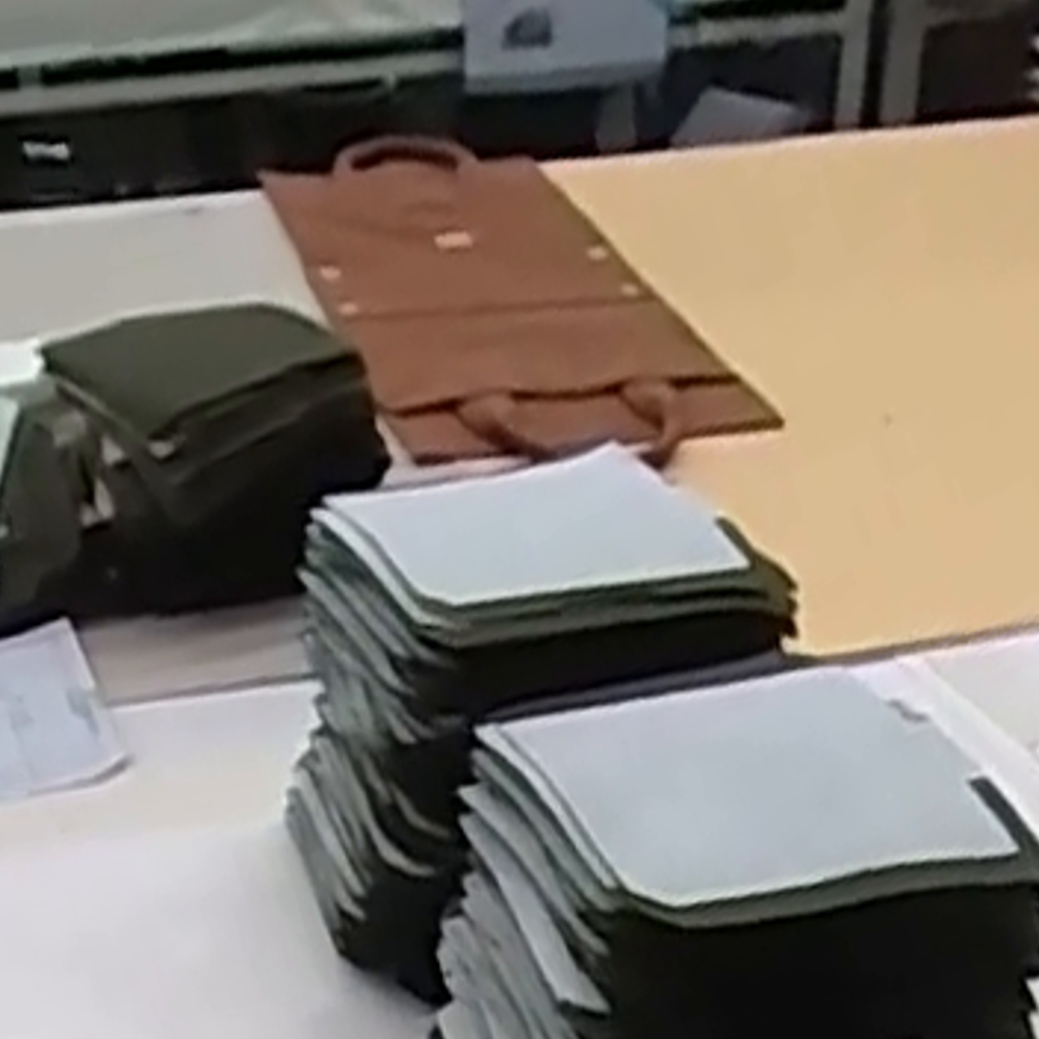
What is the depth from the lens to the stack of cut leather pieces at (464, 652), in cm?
76.4
